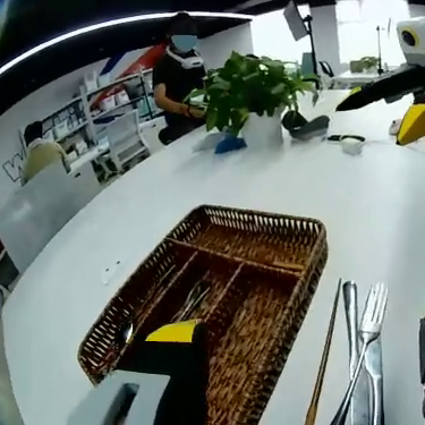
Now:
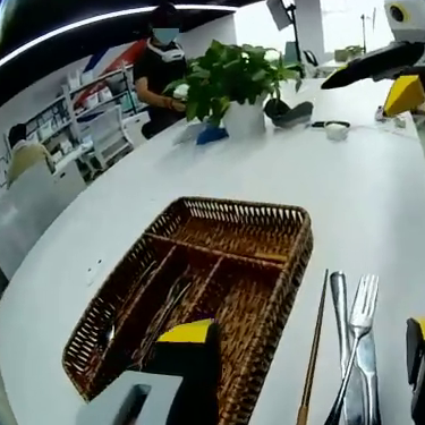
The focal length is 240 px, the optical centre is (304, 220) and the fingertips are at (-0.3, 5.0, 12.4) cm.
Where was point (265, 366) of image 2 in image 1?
[279, 366]
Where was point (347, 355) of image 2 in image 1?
[356, 358]
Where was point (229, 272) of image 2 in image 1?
[249, 278]
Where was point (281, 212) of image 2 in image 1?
[298, 223]
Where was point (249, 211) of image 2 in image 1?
[268, 221]
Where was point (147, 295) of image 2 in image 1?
[168, 296]
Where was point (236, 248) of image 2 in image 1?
[254, 256]
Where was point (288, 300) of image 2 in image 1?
[303, 306]
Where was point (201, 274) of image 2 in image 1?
[219, 279]
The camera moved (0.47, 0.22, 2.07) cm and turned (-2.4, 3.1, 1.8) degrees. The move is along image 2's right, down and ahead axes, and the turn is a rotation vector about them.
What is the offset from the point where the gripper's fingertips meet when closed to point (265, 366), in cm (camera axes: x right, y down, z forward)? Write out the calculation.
Same point in image 1: (279, 366)
Lens distortion: too large to triangulate
Depth ≈ 20.3 cm
Right of the camera ≈ -3.9 cm
Down from the camera ≈ 14.4 cm
Offset = (right, down, depth) - fingertips = (-3.9, 14.4, 20.3) - (-0.3, 5.0, 12.4) = (-3.6, 9.4, 7.9) cm
Is that point where the fingertips would close? no
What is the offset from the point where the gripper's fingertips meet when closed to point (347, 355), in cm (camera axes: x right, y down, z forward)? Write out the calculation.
Same point in image 1: (356, 358)
Lens distortion: too large to triangulate
Depth ≈ 21.3 cm
Right of the camera ≈ 4.4 cm
Down from the camera ≈ 13.6 cm
Offset = (right, down, depth) - fingertips = (4.4, 13.6, 21.3) - (-0.3, 5.0, 12.4) = (4.7, 8.6, 8.9) cm
Is that point where the fingertips would close? no
